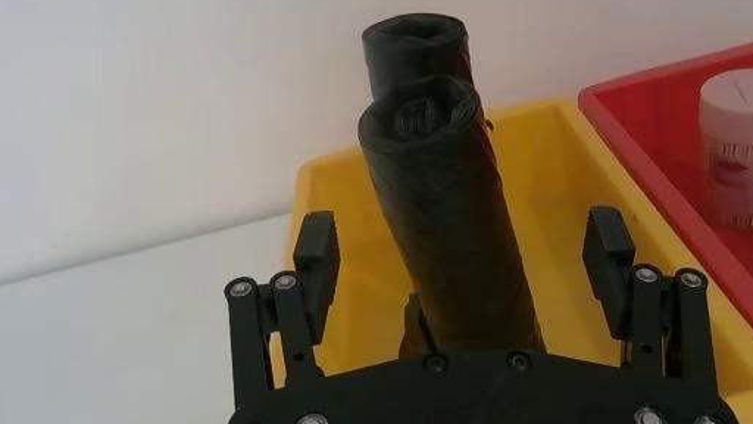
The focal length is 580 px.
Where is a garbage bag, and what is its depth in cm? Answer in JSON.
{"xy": [453, 224], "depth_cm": 19.4}
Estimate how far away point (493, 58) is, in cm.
44.7
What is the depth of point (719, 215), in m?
0.372
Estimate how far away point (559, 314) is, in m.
0.350
